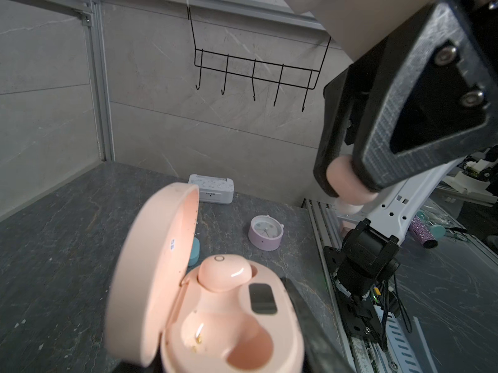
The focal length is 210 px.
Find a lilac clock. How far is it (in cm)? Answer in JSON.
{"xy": [265, 232], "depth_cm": 52.5}
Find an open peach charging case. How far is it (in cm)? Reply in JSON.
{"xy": [227, 326], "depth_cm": 6.3}
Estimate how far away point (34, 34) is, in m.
0.469
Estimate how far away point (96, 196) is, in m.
0.558
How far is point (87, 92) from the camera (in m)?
0.647
